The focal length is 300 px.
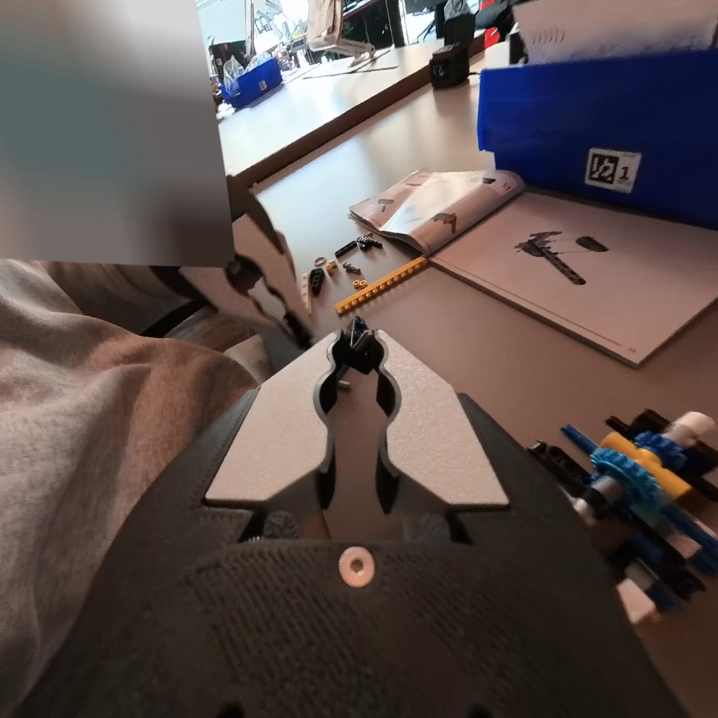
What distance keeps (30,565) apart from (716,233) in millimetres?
438

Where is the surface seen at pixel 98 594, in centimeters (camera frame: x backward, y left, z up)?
(-5.0, 4.3, -3.9)

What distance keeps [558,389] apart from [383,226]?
272 mm

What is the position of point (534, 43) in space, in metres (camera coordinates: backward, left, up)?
(-0.242, -0.141, 0.253)

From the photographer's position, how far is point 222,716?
0.037m

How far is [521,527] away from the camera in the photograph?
0.195 feet

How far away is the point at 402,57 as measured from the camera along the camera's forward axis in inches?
34.68

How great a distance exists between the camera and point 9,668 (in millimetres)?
118

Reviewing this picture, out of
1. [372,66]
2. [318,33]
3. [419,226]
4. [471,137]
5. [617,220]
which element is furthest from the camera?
[318,33]

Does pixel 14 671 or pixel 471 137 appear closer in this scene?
pixel 14 671

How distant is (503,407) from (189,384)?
0.762 feet

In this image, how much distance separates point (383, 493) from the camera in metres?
0.173

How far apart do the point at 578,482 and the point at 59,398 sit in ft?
0.975

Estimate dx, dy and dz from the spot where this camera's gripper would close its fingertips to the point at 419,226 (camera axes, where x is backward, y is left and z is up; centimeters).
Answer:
(-15.7, -6.2, 12.1)

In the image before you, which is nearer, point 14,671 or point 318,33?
point 14,671

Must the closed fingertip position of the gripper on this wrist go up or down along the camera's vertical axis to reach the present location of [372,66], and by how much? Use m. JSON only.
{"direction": "up", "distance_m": 0.901}

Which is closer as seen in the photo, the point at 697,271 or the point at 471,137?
the point at 697,271

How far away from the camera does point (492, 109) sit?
301 millimetres

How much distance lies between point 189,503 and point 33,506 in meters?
0.144

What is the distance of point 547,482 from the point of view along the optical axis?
2.67 inches

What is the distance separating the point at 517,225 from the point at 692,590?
273 mm

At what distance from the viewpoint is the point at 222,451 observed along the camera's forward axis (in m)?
0.074

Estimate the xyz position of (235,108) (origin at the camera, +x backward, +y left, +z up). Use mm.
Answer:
(-1637, 672, 1362)

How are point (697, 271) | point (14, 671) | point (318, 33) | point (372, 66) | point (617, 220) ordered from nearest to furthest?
point (14, 671) → point (697, 271) → point (617, 220) → point (372, 66) → point (318, 33)

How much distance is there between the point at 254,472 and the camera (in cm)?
6.9

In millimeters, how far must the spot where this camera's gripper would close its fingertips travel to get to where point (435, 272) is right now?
170

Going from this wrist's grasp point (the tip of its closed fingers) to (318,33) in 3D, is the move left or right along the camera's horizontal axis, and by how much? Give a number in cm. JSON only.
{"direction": "left", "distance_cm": 13.6}
